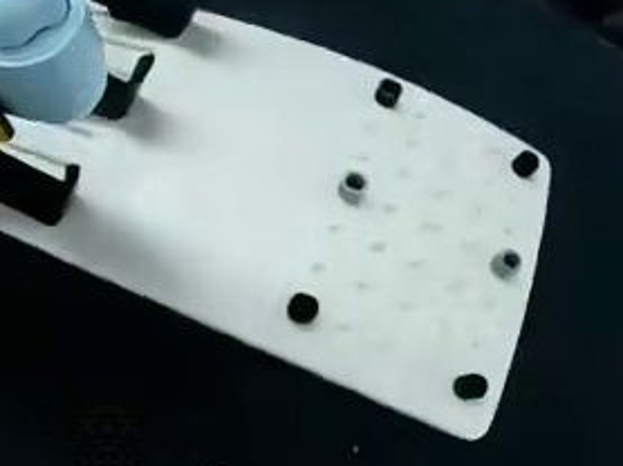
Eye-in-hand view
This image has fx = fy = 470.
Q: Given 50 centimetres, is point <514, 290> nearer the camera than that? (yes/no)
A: yes
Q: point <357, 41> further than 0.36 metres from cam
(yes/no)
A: no
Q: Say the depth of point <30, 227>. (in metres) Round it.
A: 0.19 metres
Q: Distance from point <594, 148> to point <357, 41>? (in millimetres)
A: 164 millimetres
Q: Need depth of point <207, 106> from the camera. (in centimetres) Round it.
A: 22 centimetres
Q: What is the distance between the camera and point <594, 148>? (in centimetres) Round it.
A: 27 centimetres
